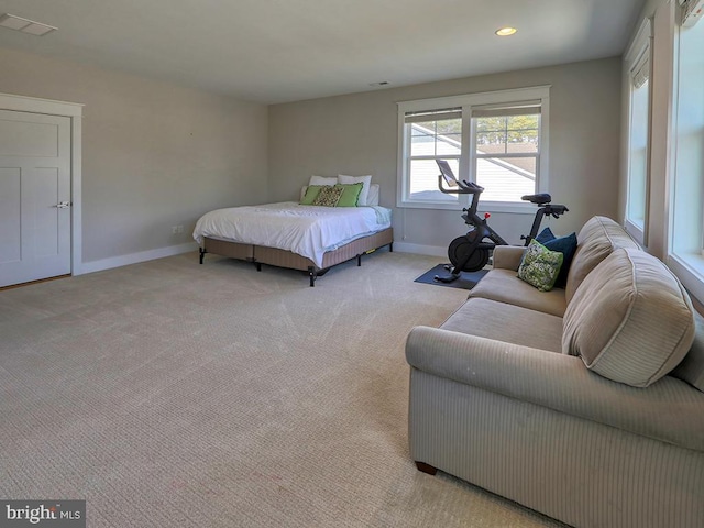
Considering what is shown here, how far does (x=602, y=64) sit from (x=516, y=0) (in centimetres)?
224

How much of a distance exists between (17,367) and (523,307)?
305 cm

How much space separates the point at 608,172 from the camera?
4.76 metres

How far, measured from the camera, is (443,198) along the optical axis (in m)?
5.88

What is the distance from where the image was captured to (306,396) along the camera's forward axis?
7.18ft

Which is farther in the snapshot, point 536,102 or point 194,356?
point 536,102

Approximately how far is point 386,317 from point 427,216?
9.51 feet

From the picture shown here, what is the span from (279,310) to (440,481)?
228 cm

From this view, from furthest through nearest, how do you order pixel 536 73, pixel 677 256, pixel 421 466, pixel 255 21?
pixel 536 73
pixel 255 21
pixel 677 256
pixel 421 466

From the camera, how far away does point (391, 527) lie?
1369mm

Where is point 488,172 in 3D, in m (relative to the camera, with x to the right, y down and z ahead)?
(1.82, -1.22, 5.45)

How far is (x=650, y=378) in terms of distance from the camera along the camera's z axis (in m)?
1.16

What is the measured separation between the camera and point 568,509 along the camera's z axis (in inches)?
51.8

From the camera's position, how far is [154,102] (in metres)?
5.46

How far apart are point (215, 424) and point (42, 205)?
13.2ft

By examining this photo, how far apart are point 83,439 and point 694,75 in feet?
11.5

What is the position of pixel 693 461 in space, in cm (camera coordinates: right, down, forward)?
(94, 55, 114)

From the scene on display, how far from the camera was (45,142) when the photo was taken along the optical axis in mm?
4465

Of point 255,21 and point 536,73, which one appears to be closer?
point 255,21

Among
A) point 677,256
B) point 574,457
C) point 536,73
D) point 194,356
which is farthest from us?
point 536,73

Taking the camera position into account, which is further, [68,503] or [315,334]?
[315,334]

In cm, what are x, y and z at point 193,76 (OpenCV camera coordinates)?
(-202, -238, 521)

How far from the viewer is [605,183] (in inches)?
189
